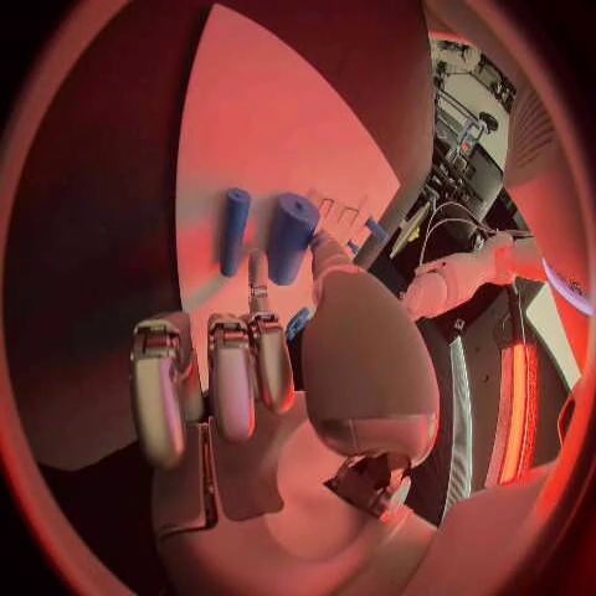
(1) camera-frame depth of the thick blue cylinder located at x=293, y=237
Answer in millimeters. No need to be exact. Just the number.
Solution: 122
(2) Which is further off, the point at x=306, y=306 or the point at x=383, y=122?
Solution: point at x=306, y=306
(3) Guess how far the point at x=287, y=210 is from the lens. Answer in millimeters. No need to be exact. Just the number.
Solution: 111
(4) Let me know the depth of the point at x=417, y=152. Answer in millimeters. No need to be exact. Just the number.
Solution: 246
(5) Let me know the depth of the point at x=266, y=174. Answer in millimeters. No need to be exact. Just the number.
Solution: 100
